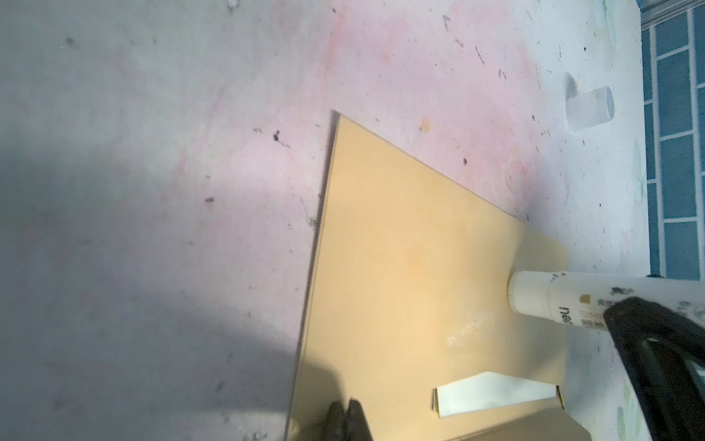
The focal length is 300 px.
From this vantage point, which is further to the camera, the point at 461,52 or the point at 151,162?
the point at 461,52

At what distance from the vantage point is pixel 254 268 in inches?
3.26

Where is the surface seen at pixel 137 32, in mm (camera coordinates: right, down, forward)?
(-51, -41, 72)

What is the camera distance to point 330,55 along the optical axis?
0.107 metres

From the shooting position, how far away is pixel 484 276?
156mm

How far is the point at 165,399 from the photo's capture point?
0.066 metres

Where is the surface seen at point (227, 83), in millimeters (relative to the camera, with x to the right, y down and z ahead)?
(-35, -35, 84)

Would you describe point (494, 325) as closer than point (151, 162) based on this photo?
No

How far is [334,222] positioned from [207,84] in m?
0.052

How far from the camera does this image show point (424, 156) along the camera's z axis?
135 mm

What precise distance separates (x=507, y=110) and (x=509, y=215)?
0.061 m

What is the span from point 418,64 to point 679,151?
1.971 ft

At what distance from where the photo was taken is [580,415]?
9.34 inches

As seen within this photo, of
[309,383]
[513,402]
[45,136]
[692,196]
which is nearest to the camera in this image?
[45,136]

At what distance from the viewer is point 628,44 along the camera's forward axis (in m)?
0.423

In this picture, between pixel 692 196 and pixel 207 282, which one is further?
pixel 692 196

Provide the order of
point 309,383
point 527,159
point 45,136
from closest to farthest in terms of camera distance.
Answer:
point 45,136, point 309,383, point 527,159

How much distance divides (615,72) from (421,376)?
433 mm

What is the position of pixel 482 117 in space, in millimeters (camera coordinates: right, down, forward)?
(71, -52, 170)

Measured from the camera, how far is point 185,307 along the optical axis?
7.1 centimetres

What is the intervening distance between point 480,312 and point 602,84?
316mm

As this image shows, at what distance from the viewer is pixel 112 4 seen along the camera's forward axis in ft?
0.227
